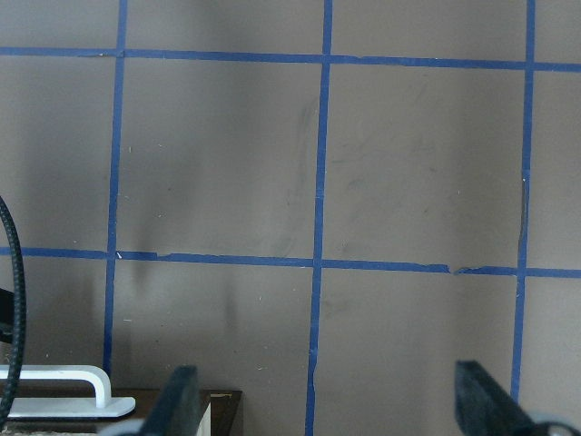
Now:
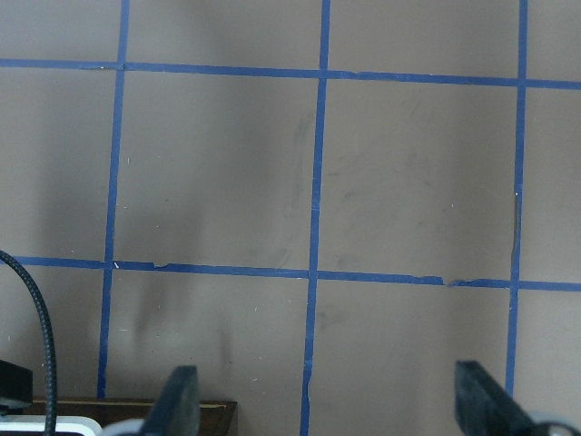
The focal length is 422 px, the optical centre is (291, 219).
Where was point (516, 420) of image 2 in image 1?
on the gripper
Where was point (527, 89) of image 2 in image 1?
[535, 72]
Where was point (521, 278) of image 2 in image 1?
[528, 265]
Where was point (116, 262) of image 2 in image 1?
[119, 253]
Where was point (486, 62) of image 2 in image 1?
[493, 45]
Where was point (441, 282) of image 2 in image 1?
[447, 270]
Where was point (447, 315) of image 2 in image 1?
[453, 303]
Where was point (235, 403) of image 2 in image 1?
[240, 392]
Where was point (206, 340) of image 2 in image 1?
[211, 329]
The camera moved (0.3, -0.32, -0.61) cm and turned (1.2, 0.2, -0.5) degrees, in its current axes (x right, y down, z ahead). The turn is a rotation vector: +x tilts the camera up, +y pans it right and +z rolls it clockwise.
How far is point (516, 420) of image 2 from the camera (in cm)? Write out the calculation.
Same point in image 1: it moves with the camera, so can't triangulate
Depth ≈ 11.0 cm
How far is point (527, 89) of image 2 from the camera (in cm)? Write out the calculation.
Same point in image 1: (535, 72)
Lens distortion: small
Without the rotation = (535, 72) rotated by (-1.2, -0.2, 0.5) degrees = (533, 84)
Disparity in x = 533 - 527 = 6 px, too small to triangulate
Depth ≈ 50.1 cm
